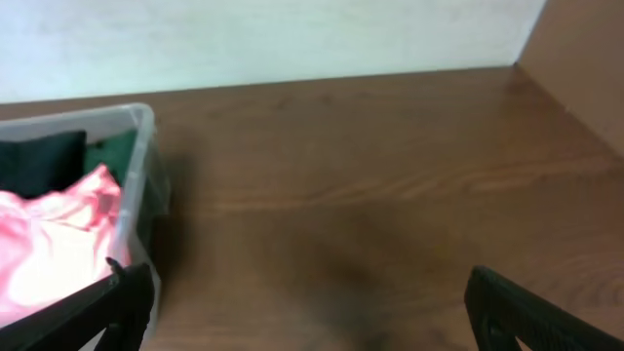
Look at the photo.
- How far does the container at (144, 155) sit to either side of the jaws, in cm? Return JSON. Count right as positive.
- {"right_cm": -18.9}
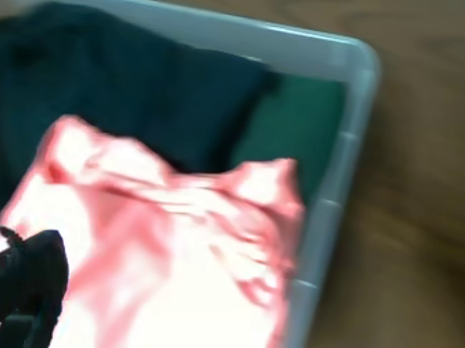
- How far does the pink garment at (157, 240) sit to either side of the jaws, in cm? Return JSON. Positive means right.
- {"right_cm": -7.5}
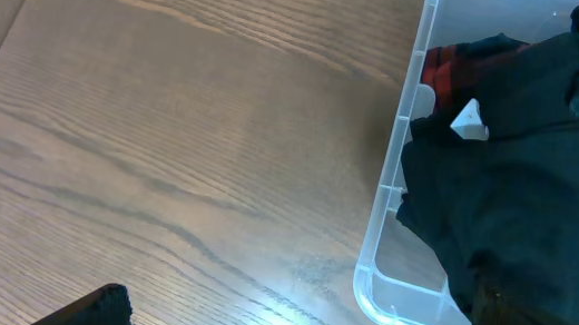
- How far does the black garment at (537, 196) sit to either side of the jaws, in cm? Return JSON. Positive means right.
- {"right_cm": 15.3}
